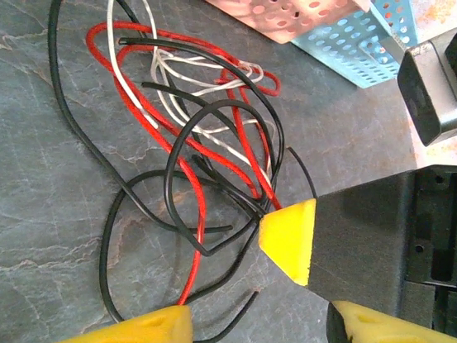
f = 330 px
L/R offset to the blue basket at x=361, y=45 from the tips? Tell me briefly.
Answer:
My estimate is 10 cm right.
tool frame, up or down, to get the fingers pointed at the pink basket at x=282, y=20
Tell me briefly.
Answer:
Move the gripper up.
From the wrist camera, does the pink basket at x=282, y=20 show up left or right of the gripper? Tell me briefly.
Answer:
Looks like right.
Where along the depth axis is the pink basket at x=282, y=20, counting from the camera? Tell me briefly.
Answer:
I'd estimate 26 cm.
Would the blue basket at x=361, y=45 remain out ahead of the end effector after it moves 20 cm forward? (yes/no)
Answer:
yes
